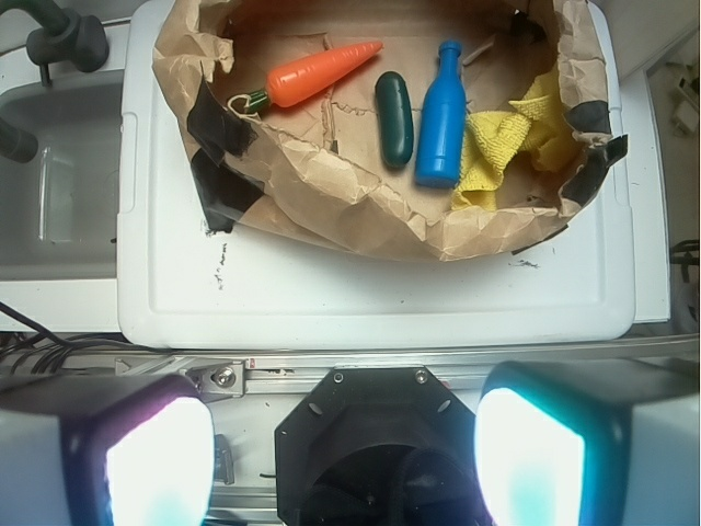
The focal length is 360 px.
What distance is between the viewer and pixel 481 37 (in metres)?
0.315

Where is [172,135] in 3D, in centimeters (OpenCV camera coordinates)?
(-15.3, -12.7, 33.8)

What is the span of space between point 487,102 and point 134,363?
0.409 meters

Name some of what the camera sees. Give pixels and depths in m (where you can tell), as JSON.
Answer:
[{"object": "blue bottle", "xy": [440, 114], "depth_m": 0.288}, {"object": "white board", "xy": [371, 289]}, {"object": "yellow cloth", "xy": [504, 141]}]

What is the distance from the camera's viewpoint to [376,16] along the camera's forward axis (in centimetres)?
31.8

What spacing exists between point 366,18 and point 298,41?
0.066 m

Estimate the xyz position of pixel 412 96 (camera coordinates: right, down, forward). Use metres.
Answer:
(0.070, -0.152, 0.316)

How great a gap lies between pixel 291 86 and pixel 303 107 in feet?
0.076

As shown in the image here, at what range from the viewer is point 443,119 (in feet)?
0.943

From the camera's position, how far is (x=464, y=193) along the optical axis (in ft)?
0.986

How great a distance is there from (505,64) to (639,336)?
0.934 feet

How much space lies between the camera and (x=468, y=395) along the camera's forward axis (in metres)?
0.322

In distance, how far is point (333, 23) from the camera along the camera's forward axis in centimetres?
32.0

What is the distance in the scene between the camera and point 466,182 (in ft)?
0.975

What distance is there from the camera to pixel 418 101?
31.5 cm
